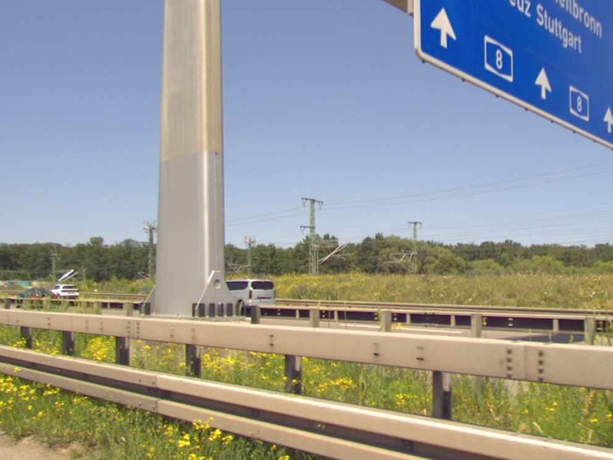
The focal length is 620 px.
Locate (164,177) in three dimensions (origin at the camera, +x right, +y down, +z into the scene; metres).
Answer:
(-1.83, -0.65, 8.50)

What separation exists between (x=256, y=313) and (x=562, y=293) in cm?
1719

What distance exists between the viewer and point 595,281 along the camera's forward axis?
106ft

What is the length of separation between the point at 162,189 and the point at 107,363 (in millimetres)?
4405

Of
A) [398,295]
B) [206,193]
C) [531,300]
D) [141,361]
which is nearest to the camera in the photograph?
[206,193]

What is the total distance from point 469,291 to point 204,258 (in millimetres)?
31685

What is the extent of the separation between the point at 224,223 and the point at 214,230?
0.19 meters

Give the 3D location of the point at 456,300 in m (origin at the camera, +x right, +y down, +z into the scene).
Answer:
(9.09, 4.15, 36.33)

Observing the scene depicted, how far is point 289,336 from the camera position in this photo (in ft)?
28.0

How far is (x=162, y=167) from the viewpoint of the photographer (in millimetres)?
8558

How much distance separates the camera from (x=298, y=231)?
235 ft

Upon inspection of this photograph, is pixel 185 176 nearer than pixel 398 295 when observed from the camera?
Yes

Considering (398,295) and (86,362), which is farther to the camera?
(398,295)

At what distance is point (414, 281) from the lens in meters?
42.5

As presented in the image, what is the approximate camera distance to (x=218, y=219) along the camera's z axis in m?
7.93

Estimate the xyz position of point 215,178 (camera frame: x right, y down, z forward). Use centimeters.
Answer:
(-111, -61, 801)

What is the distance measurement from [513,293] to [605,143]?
20.3 meters

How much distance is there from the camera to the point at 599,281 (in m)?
32.1

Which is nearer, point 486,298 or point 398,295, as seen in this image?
point 486,298

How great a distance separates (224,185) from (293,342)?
87.3 inches

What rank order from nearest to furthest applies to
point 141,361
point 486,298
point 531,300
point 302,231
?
point 141,361 < point 531,300 < point 486,298 < point 302,231

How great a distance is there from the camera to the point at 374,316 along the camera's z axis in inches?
309

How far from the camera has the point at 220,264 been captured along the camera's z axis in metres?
7.86
